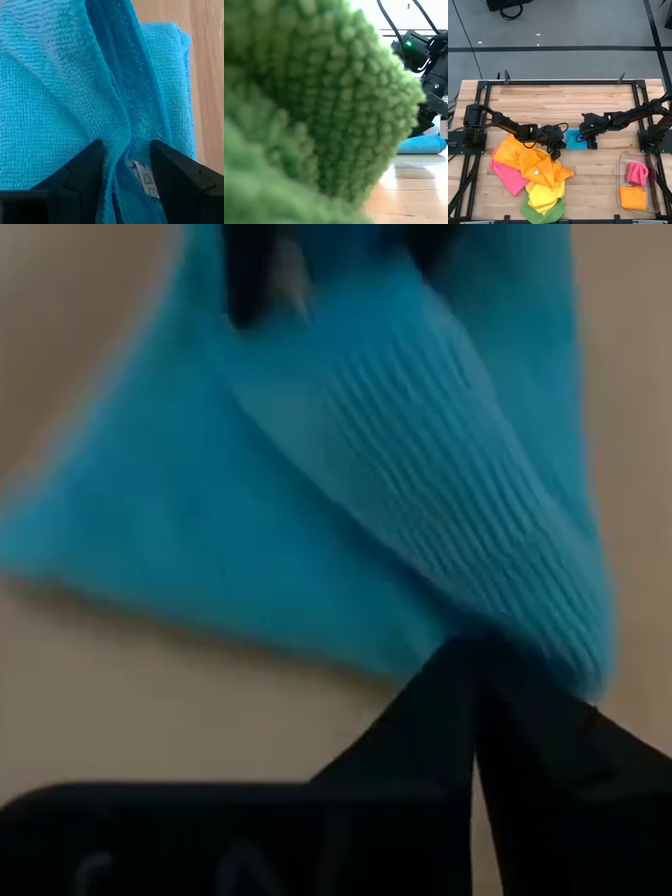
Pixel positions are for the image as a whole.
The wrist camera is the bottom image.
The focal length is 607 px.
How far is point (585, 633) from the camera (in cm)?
10.5
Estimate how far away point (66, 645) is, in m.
0.107
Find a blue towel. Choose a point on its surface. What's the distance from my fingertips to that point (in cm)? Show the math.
Where the fingertips would meet: pixel (482, 671), depth ~ 11.0 cm
Blue towel: pixel (544, 626), depth ~ 10.5 cm
Forward = object depth - fingertip depth = 10.5 - 11.0 = -0.5 cm
Right of the fingertips ~ 1.0 cm
Down from the fingertips ~ -0.9 cm
Total distance = sqrt(forward**2 + right**2 + down**2) = sqrt((-0.5)**2 + 1.0**2 + (-0.9)**2) = 1.4 cm
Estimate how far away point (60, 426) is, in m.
0.128
